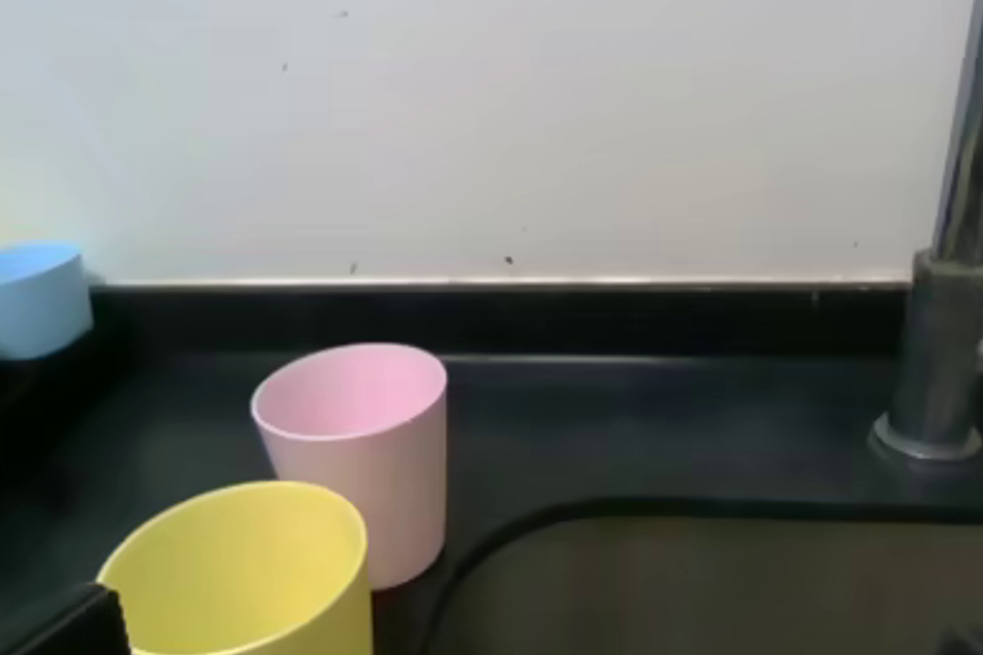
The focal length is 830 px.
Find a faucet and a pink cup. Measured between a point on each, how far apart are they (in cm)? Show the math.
Faucet: at (974, 200), depth ~ 34.1 cm
Pink cup: at (354, 452), depth ~ 29.7 cm
Difference in the image plane ~ 26.7 cm
Depth difference = 34.1 - 29.7 = 4.4 cm
Total distance = sqrt(difference in the image plane**2 + depth difference**2) = sqrt(26.7**2 + 4.4**2) = 27.1 cm
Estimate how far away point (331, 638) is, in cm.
21.8
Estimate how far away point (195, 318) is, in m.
0.522
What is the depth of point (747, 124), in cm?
44.7
